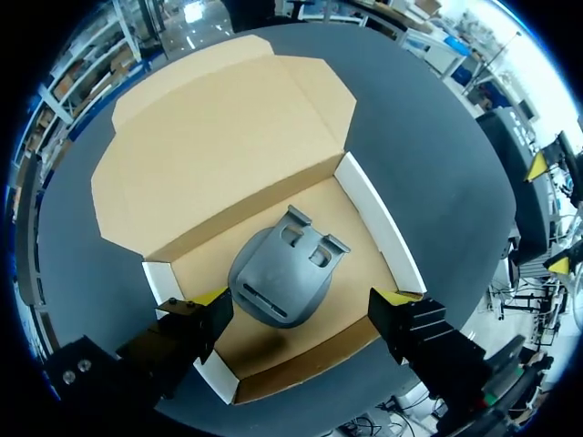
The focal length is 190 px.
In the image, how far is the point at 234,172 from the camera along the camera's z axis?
0.439ft

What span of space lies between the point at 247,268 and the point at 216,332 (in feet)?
0.241

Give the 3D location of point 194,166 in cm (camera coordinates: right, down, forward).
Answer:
(-8.0, -4.5, 12.6)

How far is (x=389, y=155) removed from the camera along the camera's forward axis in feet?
0.682

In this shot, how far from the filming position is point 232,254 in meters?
0.169

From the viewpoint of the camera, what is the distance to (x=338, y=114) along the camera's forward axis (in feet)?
0.502

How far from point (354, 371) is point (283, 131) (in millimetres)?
243

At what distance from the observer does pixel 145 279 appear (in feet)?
0.501

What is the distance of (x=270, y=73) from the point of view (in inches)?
5.58

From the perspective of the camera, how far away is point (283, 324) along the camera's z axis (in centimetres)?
15.8

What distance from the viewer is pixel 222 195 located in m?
0.132

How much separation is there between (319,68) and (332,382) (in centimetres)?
32.7

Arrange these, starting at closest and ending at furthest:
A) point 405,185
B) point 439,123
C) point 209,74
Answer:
point 209,74
point 405,185
point 439,123

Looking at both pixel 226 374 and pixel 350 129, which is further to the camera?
pixel 350 129

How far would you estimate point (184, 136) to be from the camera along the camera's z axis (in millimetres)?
124

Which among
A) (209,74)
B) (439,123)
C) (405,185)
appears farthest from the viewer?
(439,123)

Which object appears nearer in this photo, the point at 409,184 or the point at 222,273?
the point at 222,273

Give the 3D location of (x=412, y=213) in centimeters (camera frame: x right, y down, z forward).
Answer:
(13.0, -1.4, 19.5)

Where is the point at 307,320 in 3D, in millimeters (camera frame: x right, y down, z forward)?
(7, 88, 162)

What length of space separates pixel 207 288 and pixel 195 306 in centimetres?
9.5

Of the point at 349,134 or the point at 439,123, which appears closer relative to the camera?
the point at 349,134

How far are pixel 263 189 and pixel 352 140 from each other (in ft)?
0.440

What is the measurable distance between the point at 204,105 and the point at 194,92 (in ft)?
0.077
